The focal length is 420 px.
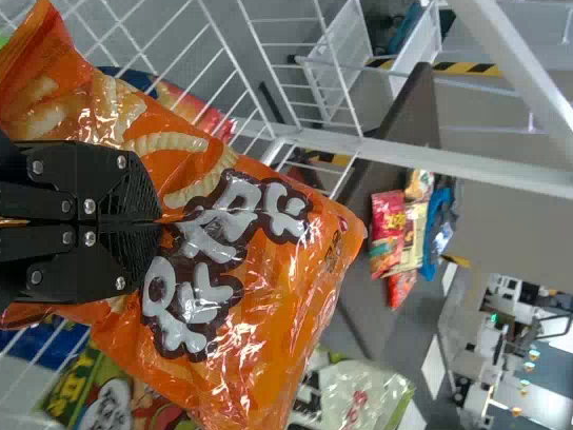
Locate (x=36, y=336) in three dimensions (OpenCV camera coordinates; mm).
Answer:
(-210, 103, 352)

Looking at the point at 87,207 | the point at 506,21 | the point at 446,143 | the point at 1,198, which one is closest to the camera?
the point at 1,198

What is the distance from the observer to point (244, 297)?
154mm

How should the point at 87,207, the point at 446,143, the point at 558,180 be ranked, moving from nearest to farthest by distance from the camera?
the point at 87,207, the point at 558,180, the point at 446,143

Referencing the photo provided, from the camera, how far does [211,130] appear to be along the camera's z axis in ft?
1.294

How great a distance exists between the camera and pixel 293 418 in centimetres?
26.7

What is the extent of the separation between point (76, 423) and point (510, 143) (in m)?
1.732

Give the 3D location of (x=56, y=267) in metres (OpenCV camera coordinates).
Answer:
(-0.065, 0.015, 0.118)

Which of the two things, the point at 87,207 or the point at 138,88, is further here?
the point at 138,88

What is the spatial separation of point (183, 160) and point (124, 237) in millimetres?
42

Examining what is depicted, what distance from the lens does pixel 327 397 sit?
0.277 metres

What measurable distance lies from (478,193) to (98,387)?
179.2 centimetres

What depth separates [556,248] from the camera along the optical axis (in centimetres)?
178.1

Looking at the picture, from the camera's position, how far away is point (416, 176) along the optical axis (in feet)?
4.132

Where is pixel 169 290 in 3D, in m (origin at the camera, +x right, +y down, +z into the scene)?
(-0.044, 0.028, 0.156)

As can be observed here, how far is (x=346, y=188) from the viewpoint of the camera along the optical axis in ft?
3.507

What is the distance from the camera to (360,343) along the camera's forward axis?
4.481ft

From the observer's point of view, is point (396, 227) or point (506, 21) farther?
point (396, 227)

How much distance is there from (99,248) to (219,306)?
0.151 feet

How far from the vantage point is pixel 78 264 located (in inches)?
4.99

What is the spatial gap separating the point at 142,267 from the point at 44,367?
0.270 m

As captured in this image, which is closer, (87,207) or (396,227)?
(87,207)

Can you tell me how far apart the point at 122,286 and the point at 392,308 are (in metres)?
1.433
